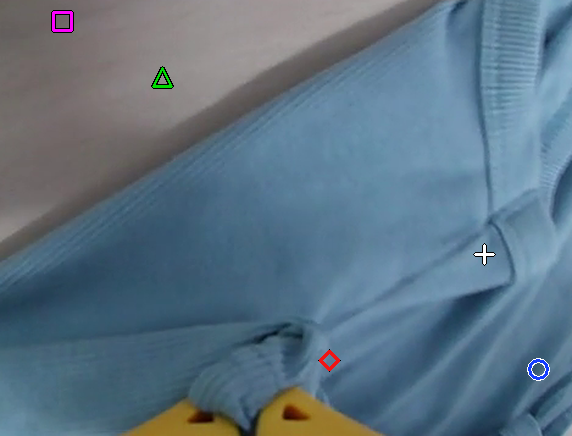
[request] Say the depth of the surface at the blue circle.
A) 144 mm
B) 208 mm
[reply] B
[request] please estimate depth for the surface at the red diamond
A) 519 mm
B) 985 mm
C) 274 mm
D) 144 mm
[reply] D
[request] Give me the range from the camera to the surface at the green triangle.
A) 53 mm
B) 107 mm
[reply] B
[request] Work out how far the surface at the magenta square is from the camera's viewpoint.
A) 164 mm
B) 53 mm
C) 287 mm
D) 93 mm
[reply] D
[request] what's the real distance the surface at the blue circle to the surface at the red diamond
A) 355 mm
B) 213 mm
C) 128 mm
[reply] C
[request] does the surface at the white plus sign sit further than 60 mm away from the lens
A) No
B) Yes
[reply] B
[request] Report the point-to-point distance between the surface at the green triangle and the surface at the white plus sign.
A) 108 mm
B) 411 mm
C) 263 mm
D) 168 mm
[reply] A
